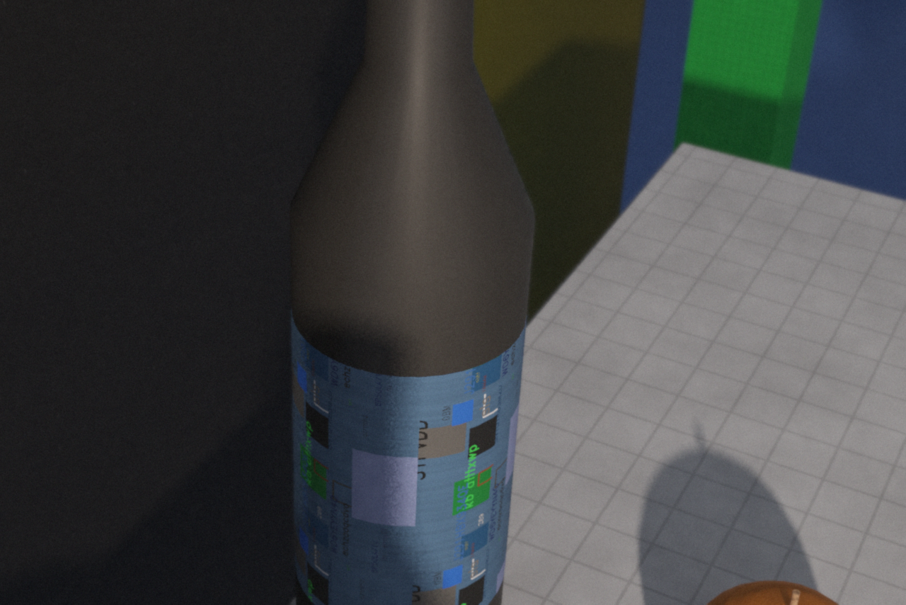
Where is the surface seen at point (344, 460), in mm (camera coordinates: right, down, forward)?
(-35, 50, 487)

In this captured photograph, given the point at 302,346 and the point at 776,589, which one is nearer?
the point at 302,346

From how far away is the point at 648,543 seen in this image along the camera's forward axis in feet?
2.056

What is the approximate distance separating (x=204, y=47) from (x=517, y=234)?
1.260ft

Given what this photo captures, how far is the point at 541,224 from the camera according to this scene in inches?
79.33

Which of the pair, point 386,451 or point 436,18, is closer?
point 436,18

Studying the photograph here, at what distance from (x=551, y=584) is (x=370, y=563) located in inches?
4.77

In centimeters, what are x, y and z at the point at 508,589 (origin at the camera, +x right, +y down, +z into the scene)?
(2.2, 11.3, 60.1)

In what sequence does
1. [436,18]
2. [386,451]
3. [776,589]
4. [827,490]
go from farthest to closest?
1. [827,490]
2. [776,589]
3. [386,451]
4. [436,18]

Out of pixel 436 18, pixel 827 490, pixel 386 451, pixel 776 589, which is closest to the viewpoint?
pixel 436 18

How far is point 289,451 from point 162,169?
294 millimetres

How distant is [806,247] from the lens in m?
0.830

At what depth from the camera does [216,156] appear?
2.743 feet

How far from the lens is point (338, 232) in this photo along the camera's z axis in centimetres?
44.7

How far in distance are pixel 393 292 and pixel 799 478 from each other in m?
0.288

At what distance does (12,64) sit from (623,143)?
5.415ft

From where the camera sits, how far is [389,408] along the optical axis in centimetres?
46.9

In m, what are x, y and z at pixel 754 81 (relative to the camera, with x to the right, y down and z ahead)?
(0.319, -0.233, 1.615)

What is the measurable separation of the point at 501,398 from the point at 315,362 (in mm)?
60

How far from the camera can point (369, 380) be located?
0.465m

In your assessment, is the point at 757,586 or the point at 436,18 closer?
the point at 436,18

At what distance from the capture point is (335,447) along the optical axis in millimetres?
486

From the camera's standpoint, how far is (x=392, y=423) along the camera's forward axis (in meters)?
0.472
